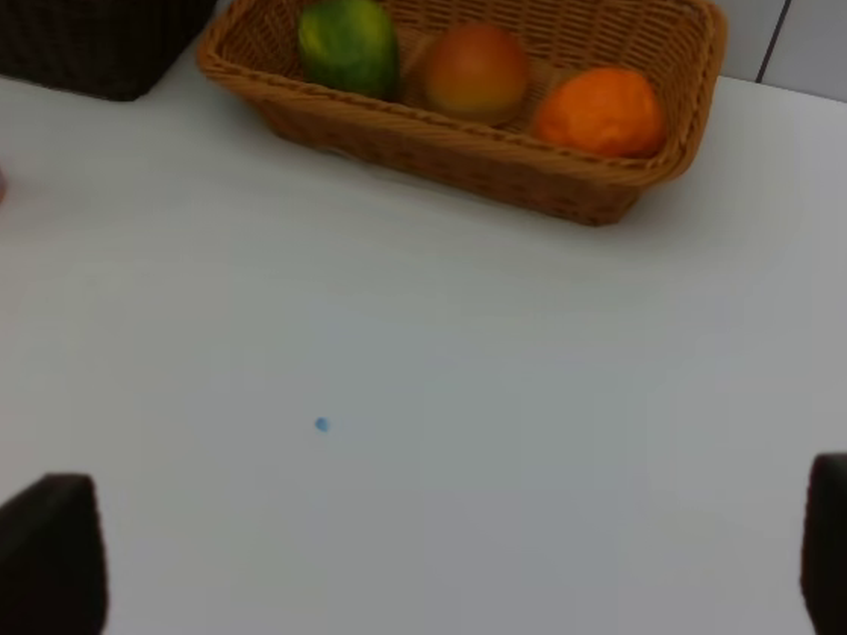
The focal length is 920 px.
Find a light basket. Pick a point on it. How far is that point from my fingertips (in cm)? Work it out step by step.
Where the fingertips would meet: pixel (448, 503), depth ≈ 12.0 cm
Light basket: pixel (455, 159), depth ≈ 51.7 cm
Ahead = object depth - fingertip depth = 51.7 - 12.0 = 39.7 cm
Right of the fingertips ≈ 1.2 cm
Down from the fingertips ≈ -9.4 cm
Straight-line distance = √(ahead² + right² + down²) = √(39.7² + 1.2² + (-9.4)²) = 40.8 cm
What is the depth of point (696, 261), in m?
0.522
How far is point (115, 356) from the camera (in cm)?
45.5
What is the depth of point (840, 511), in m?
0.109
